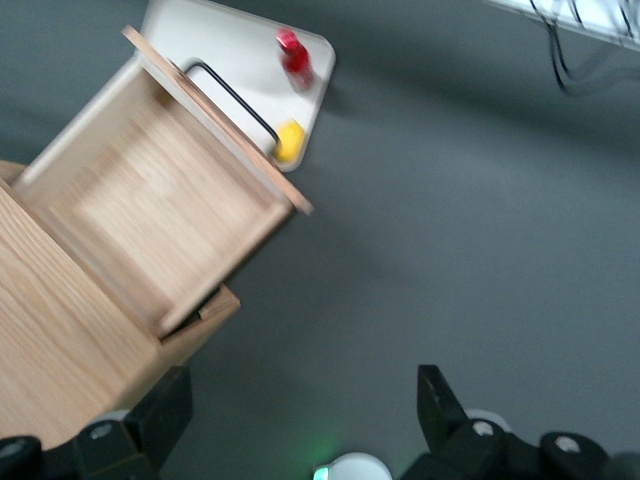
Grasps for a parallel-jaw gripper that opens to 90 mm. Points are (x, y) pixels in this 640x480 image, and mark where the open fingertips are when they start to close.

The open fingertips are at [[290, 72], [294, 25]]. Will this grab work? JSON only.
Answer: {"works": true}

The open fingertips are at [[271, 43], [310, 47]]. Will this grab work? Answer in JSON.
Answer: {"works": true}

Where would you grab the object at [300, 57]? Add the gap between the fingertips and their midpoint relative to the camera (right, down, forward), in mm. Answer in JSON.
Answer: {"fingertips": [[275, 58], [309, 46]], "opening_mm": 56, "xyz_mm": [-50, -292, 595]}

